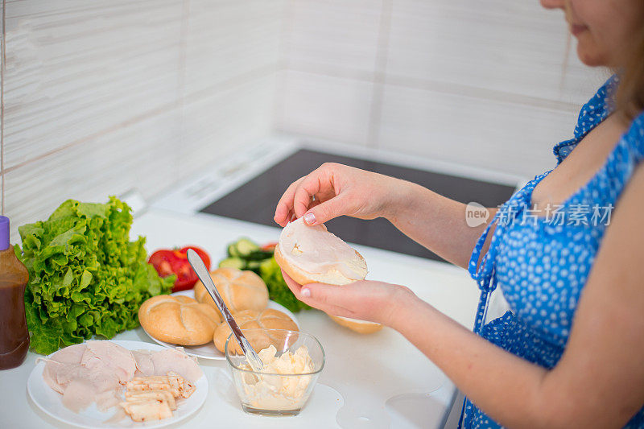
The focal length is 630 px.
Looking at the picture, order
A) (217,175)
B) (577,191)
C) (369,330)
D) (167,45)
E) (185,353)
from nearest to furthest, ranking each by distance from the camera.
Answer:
(577,191), (185,353), (369,330), (167,45), (217,175)

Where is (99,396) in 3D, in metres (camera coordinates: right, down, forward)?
(-0.29, 0.23, 0.81)

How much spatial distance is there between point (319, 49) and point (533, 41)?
68cm

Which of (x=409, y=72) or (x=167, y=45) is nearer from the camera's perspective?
(x=167, y=45)

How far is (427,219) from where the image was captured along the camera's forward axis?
108 cm

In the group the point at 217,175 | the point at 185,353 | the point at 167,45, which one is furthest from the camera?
the point at 217,175

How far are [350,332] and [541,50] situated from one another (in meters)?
1.20

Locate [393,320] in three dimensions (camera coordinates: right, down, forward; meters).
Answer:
(0.09, 0.13, 0.79)

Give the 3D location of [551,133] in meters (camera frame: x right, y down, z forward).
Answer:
(0.71, -0.25, 1.95)

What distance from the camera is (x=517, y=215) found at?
2.77 ft

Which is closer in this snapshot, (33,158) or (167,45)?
(33,158)

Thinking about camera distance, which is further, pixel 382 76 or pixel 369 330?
pixel 382 76

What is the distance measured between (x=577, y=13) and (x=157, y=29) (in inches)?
37.7

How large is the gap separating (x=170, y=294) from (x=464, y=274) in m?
0.65

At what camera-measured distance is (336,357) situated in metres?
1.04

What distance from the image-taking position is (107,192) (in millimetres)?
1360

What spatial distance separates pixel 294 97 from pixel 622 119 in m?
1.54

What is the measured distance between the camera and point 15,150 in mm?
1054

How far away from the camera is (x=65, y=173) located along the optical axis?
1206mm

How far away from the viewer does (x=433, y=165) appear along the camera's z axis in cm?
207

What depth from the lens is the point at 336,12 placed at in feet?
6.74

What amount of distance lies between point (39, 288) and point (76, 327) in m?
0.08

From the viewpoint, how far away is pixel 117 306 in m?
0.98
